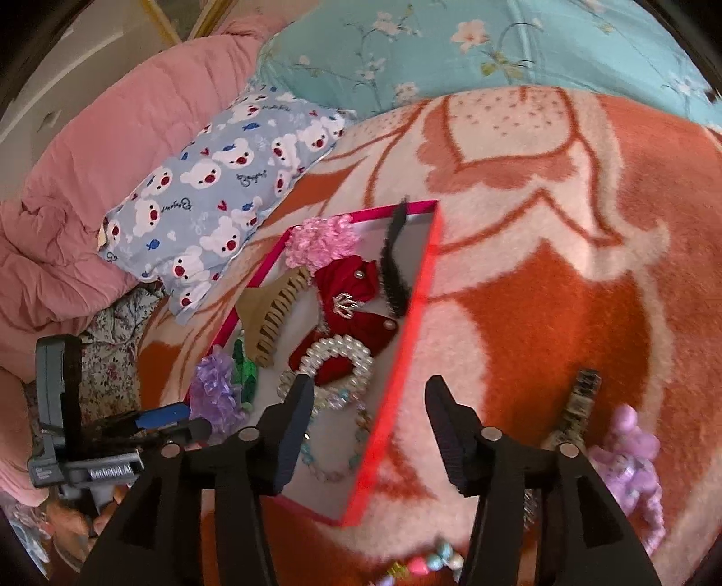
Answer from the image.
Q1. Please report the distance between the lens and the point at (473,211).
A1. The camera sees the point at (473,211) at a depth of 263 millimetres.

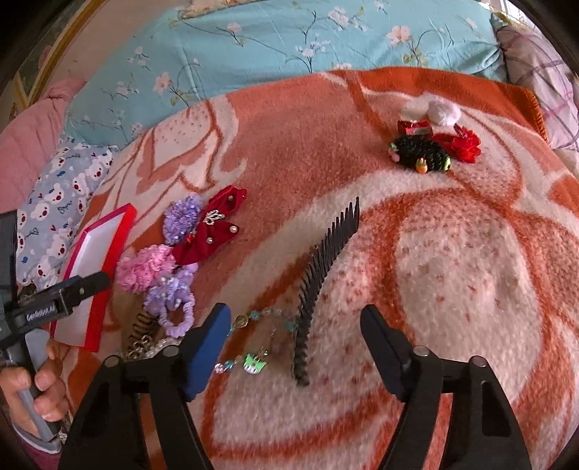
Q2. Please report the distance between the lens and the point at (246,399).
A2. The camera sees the point at (246,399) at a depth of 125 millimetres.

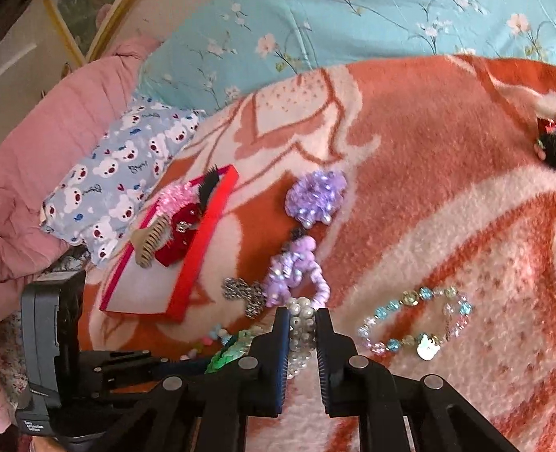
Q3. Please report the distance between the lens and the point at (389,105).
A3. The camera sees the point at (389,105) at a depth of 351 millimetres.

